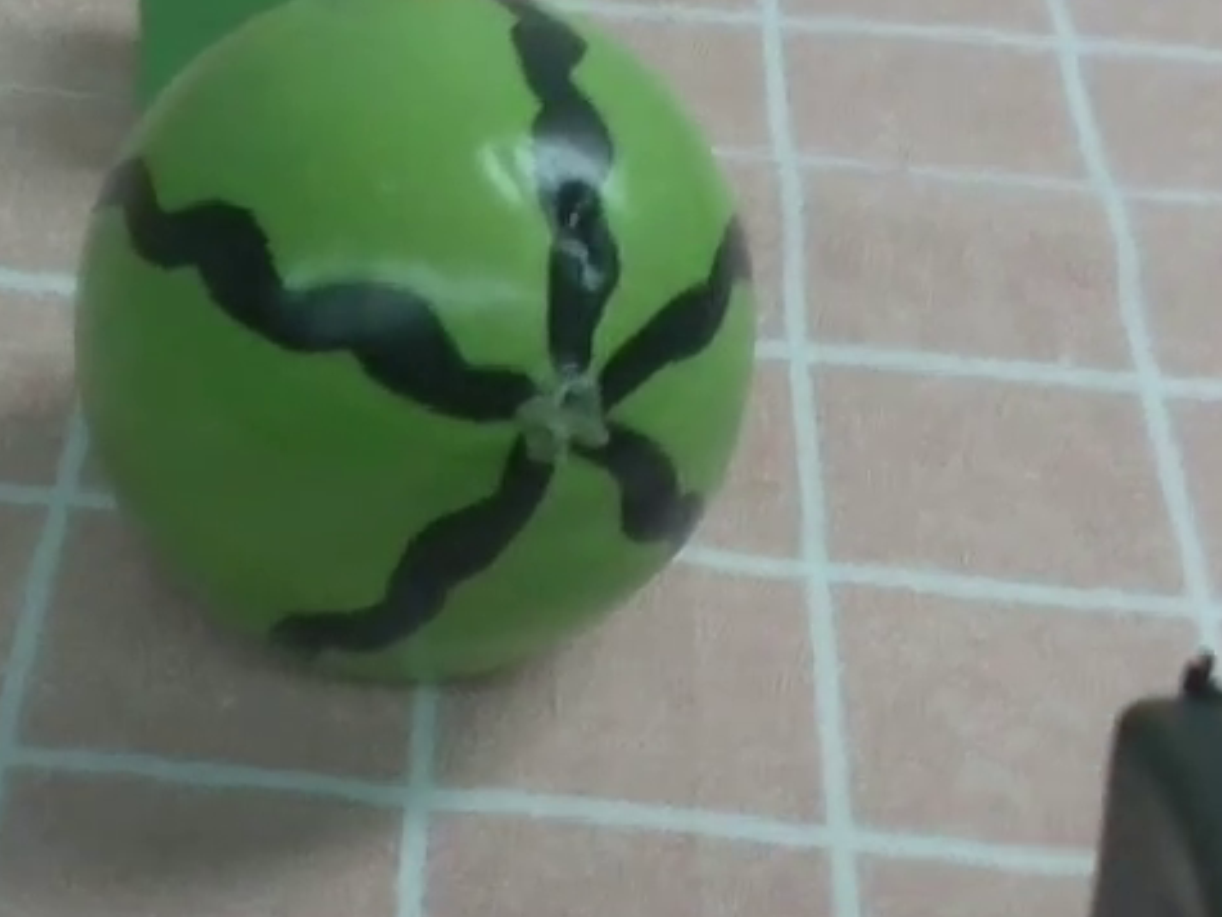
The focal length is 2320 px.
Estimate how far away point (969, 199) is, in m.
0.357
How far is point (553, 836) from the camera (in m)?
0.266
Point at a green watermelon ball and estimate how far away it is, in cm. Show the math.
Pixel: (417, 273)
Endpoints: (261, 635), (568, 22)
Size in pixels = √((568 - 261)² + (635 - 22)²) = 686 px
Actual size ≈ 7.5 cm
Distance = focal length · actual size / size in pixels = 2320 · 7.5 / 686 = 25.4 cm
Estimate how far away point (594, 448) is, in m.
0.235
